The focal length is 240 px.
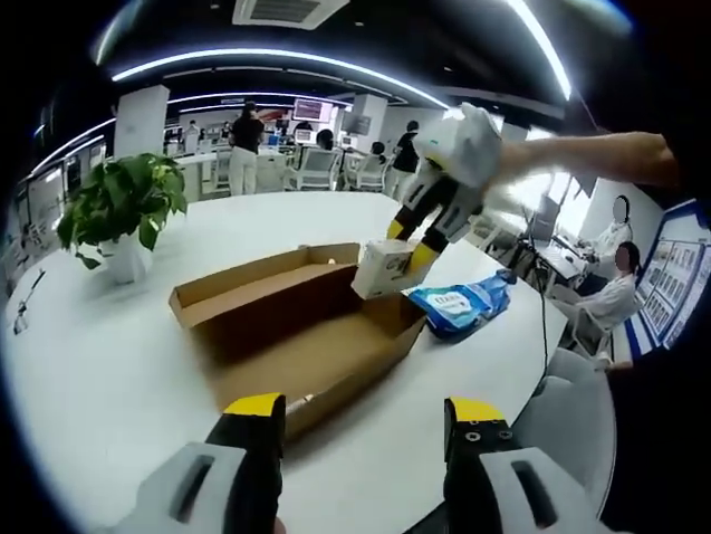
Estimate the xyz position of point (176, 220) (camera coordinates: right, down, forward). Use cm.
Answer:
(-65.4, -18.7, 66.8)

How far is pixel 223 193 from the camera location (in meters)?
2.612

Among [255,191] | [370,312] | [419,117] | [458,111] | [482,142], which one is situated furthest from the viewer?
[419,117]

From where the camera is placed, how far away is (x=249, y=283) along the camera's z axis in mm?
427

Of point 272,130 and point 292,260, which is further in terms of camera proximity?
point 272,130

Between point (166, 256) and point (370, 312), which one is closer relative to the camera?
point (370, 312)

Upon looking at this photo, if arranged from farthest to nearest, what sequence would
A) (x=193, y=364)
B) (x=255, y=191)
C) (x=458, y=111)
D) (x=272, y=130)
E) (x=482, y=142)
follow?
(x=272, y=130), (x=458, y=111), (x=255, y=191), (x=193, y=364), (x=482, y=142)

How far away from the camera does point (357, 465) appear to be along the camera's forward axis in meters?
0.199

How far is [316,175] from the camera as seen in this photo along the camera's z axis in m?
2.702

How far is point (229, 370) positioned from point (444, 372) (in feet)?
1.100

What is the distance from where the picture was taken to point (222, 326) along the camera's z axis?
261mm

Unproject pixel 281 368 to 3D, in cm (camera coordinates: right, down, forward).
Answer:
(-10.6, 14.1, 29.9)

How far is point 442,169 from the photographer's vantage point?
0.201 metres

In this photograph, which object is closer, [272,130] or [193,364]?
[193,364]

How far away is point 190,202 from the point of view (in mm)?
2387

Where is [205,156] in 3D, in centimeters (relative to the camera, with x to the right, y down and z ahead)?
(-201.2, -153.0, 244.7)

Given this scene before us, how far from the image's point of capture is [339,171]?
3.545 meters

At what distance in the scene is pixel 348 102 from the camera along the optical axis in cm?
512.8

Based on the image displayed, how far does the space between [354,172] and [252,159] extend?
4.615 feet

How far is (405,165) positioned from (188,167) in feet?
9.715

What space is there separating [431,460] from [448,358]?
193 millimetres

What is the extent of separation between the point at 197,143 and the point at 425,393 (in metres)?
5.621

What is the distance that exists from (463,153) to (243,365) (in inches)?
14.42
